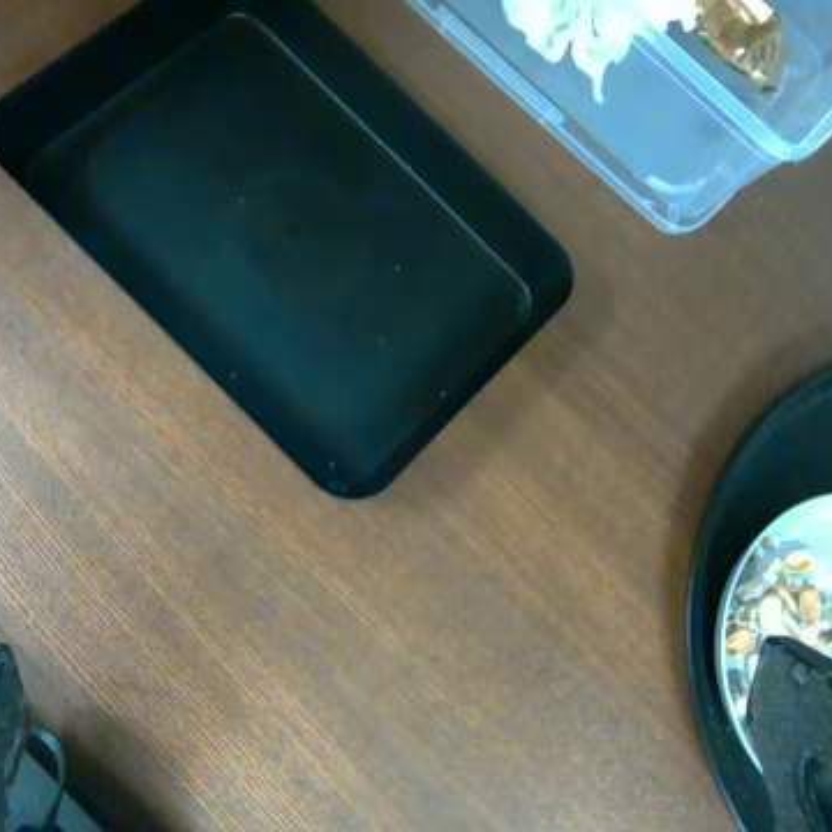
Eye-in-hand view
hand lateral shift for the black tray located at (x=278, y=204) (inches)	left 2.6
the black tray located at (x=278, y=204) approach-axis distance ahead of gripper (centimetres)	36.0
